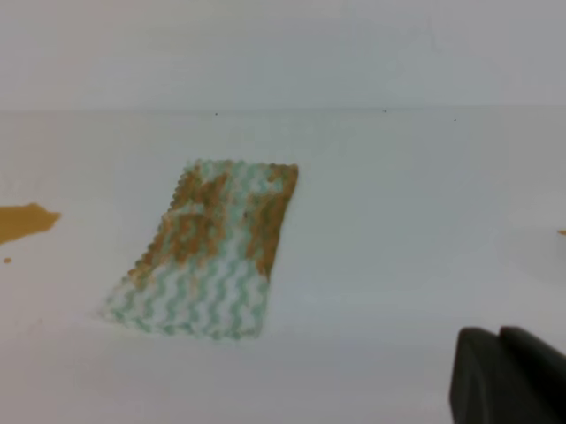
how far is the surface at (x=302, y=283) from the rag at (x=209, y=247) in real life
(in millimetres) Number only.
77
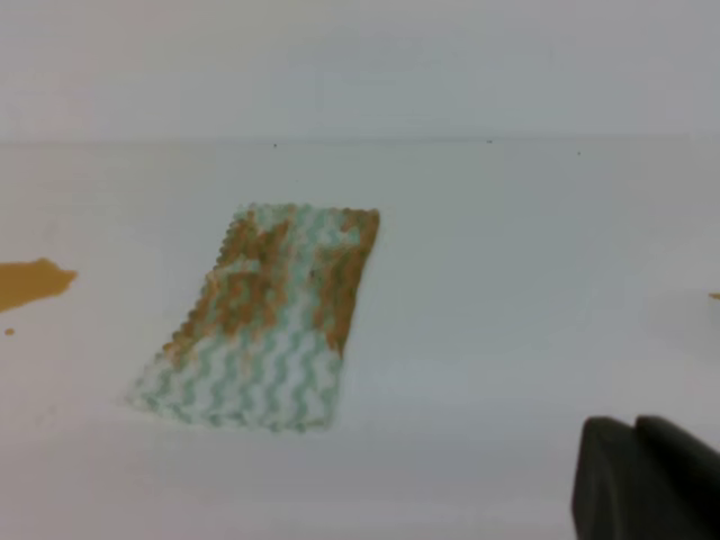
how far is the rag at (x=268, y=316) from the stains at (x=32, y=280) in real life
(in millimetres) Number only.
161
